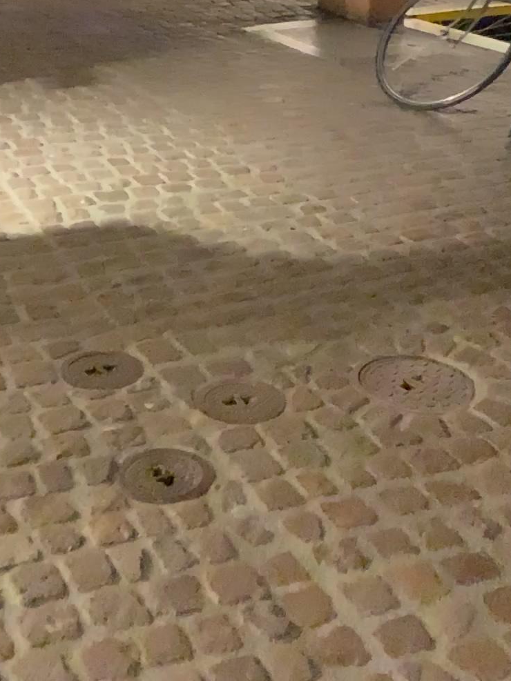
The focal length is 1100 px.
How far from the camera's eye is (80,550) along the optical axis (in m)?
2.03

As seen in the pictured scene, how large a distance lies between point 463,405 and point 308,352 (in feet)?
1.35

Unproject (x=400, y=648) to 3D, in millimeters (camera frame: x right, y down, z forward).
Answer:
(240, 511, 1871)

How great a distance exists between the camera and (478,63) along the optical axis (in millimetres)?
4852

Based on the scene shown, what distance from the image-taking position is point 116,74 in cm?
489

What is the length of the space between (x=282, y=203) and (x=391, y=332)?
0.94 metres

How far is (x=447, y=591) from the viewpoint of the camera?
2005mm

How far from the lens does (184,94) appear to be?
184 inches

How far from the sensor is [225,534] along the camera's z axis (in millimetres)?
2107

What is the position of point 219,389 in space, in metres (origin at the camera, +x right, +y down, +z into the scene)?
(-0.08, 0.11, 2.59)

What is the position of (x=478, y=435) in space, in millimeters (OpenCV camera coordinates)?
(490, 210, 2476)

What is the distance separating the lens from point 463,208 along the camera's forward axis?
374 centimetres

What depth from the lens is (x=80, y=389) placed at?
2.55 meters

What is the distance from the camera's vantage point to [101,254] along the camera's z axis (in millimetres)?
3248
